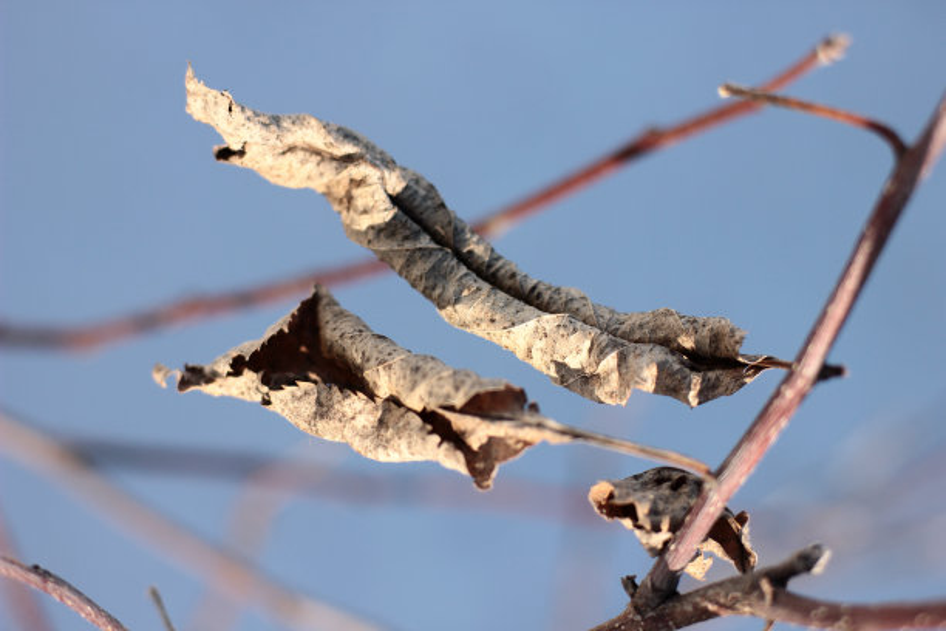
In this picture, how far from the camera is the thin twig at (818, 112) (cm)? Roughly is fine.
14 centimetres

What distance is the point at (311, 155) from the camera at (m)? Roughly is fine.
0.17 metres

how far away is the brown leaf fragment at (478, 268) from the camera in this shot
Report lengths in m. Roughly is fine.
0.17 metres

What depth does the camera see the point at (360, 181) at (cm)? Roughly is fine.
17 centimetres

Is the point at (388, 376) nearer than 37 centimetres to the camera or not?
Yes

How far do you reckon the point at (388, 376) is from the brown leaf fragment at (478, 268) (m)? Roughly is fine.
0.02 metres

